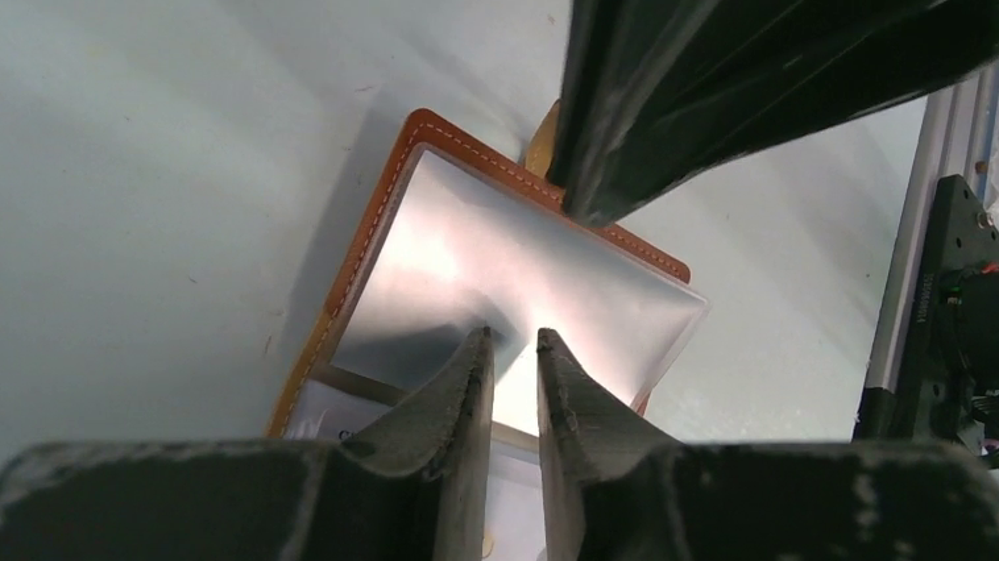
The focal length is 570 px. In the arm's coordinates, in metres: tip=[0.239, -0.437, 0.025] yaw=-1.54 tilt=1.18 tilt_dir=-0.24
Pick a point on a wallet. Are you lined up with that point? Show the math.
Wallet: at (472, 257)
Where the gripper would land, going straight down: (498, 341)
Error right in the picture: about -0.011 m
Error up in the picture: about 0.021 m
Picture right, in the arm's axes = (cos(yaw), sin(yaw)) = (cos(-1.54), sin(-1.54)) = (0.031, -1.000)
Picture up, in the arm's axes = (-sin(yaw), cos(yaw)) = (1.000, 0.031)
Move = error right * picture right + error up * picture up = -0.011 * (0.031, -1.000) + 0.021 * (1.000, 0.031) = (0.021, 0.012) m
Goal = tip + move = (0.239, -0.437) + (0.021, 0.012) = (0.260, -0.425) m
Length of the move = sqrt(0.021^2 + 0.012^2) = 0.024 m
Lined up (within 0.02 m)? 0.024 >= 0.02, so no
